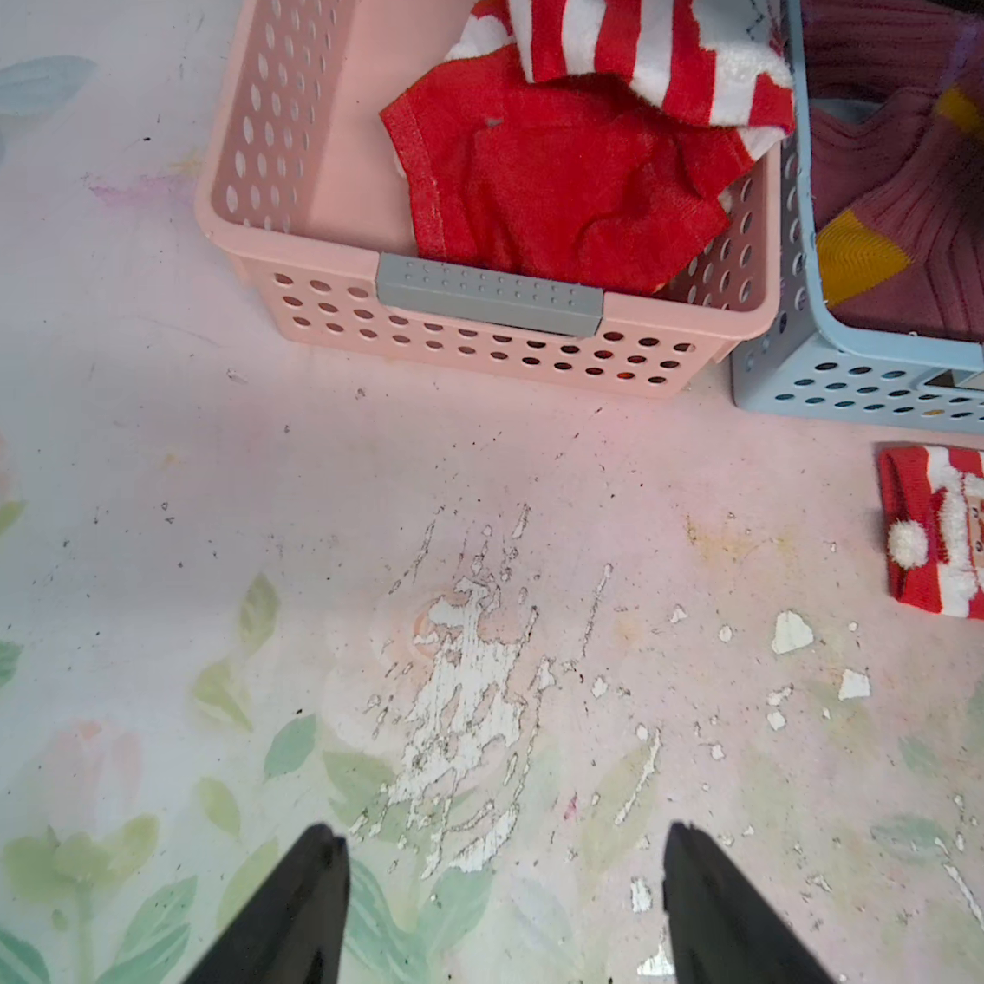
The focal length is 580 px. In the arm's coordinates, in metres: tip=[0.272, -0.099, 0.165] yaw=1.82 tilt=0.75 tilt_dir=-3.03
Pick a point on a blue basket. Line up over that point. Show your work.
Blue basket: at (865, 384)
Spot straight below the gripper: (461, 733)
Offset right in the image ~ 0.172 m
Offset up in the image ~ 0.136 m
Image right, in the arm's axes = (cos(yaw), sin(yaw)) = (cos(1.82), sin(1.82)) = (-0.247, 0.969)
Image up, in the arm's axes = (-sin(yaw), cos(yaw)) = (-0.969, -0.247)
Move = offset right * image right + offset up * image up = 0.172 * (-0.247, 0.969) + 0.136 * (-0.969, -0.247) = (-0.174, 0.133) m
Target = tip + move = (0.272, -0.099) + (-0.174, 0.133) = (0.098, 0.034) m
Distance to move = sqrt((-0.174)**2 + 0.133**2) = 0.219 m
Lined up before the move (within 0.02 m)? 0.219 >= 0.02, so no
